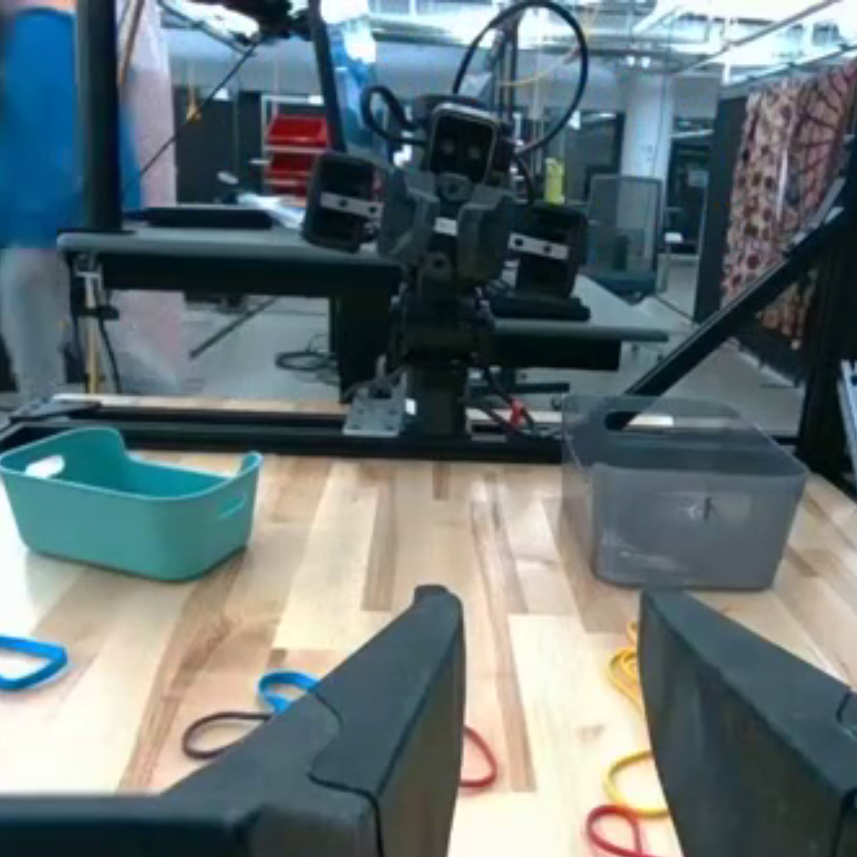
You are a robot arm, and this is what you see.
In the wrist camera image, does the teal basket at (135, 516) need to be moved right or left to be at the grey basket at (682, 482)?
right
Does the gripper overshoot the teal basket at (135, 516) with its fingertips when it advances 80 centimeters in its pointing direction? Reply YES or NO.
YES.
